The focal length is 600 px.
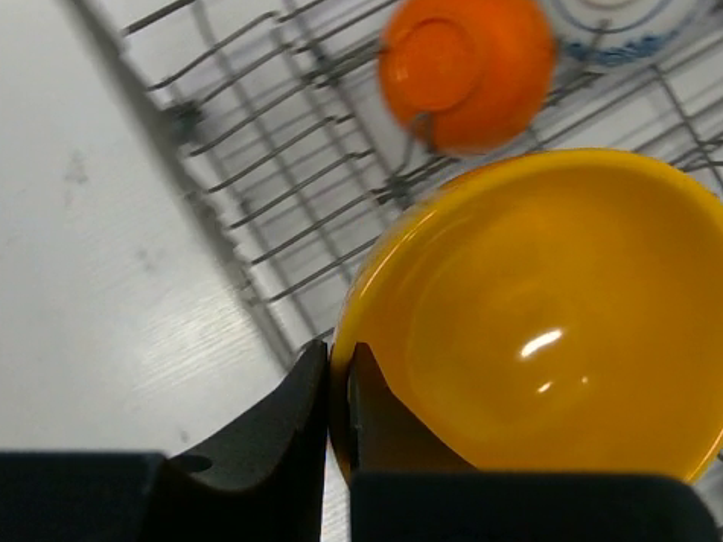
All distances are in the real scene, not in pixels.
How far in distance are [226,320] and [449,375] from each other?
29.5 cm

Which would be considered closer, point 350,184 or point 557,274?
point 557,274

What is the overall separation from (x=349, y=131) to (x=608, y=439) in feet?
1.07

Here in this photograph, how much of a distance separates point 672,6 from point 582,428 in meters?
0.29

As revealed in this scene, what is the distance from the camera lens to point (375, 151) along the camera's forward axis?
44.9 cm

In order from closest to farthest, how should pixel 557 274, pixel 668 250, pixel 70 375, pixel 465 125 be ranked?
pixel 668 250, pixel 557 274, pixel 465 125, pixel 70 375

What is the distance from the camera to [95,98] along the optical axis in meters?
0.45

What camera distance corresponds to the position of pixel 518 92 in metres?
0.36

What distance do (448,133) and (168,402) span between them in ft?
0.92

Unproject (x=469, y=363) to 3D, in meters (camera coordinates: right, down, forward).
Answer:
(0.034, 0.029, 0.185)

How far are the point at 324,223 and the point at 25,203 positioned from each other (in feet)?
0.75

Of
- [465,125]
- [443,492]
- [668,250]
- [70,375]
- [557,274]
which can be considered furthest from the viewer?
[70,375]

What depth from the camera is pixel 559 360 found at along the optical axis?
18.7 cm

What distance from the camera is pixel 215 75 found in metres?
0.45

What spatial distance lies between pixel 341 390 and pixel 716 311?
110 mm

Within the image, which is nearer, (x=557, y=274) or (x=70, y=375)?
(x=557, y=274)

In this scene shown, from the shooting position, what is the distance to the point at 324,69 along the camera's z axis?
44.8cm

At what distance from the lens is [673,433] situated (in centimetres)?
16.6

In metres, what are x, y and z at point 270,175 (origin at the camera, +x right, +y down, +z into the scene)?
(-0.069, -0.071, 0.451)

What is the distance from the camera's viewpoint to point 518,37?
34.9 centimetres

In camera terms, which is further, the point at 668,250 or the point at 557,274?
the point at 557,274

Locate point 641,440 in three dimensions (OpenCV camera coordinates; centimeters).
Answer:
(8.2, 4.9, 17.1)

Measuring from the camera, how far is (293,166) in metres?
0.45
